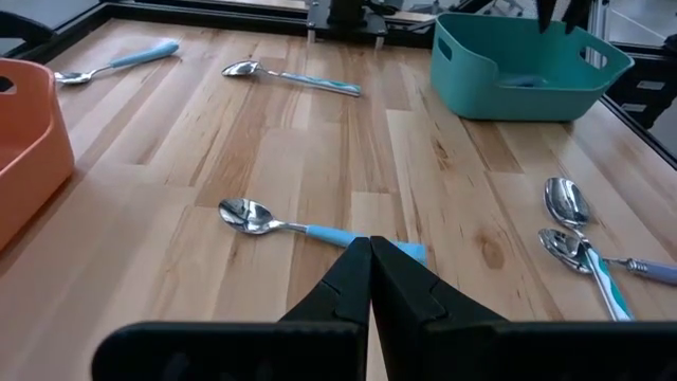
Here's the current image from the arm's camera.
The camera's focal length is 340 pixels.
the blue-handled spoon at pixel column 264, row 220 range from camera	0.26m
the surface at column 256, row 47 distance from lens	0.50m
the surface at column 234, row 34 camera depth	0.53m
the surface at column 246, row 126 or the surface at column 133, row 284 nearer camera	the surface at column 133, row 284
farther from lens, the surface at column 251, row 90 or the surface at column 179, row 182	the surface at column 251, row 90
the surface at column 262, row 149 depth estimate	0.33m
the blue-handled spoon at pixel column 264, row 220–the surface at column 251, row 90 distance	0.21m
